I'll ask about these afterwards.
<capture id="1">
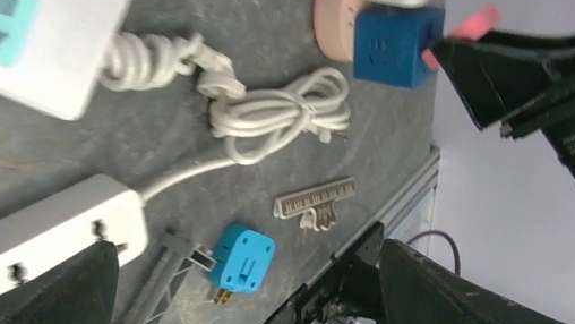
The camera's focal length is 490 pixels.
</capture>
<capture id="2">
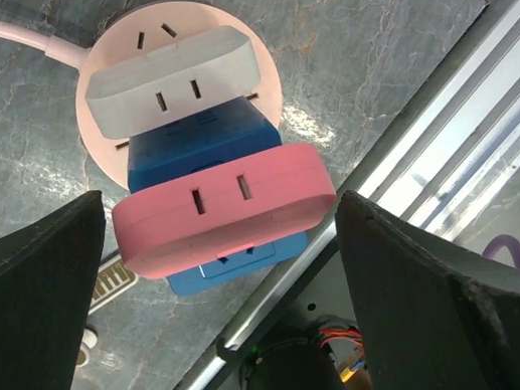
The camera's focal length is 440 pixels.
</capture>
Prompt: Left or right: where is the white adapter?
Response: left

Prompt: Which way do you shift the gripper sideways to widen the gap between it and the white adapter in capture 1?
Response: right

